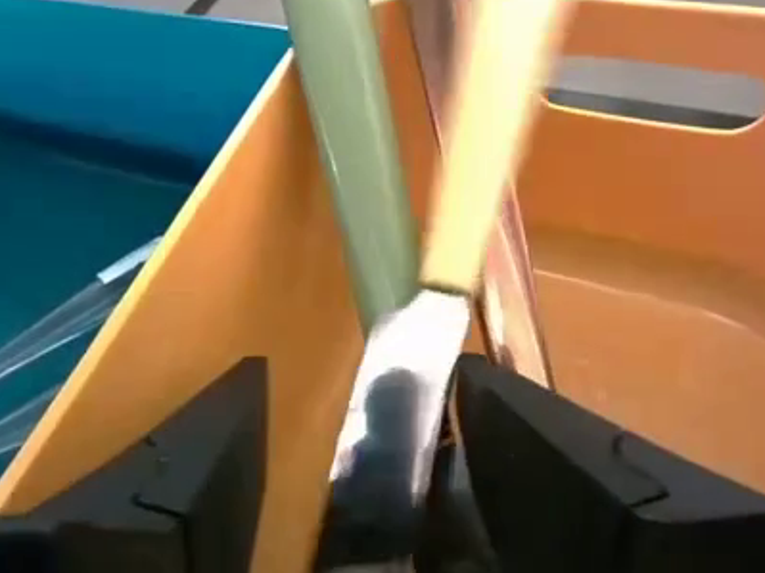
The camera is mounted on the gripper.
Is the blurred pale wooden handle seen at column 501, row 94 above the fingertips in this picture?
Yes.
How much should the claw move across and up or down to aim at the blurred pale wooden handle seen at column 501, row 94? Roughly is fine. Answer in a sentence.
For a straight-on approach to the blurred pale wooden handle seen at column 501, row 94, shift the end effector 2 cm right and 5 cm up.
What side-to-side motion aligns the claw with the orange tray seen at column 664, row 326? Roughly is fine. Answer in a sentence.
The left/right displacement of the orange tray seen at column 664, row 326 relative to the tool tip is 8 cm right.
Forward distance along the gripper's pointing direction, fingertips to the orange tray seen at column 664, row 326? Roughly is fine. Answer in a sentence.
The forward distance from the fingertips along the tool axis to the orange tray seen at column 664, row 326 is 5 cm.
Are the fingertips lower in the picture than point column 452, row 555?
No.
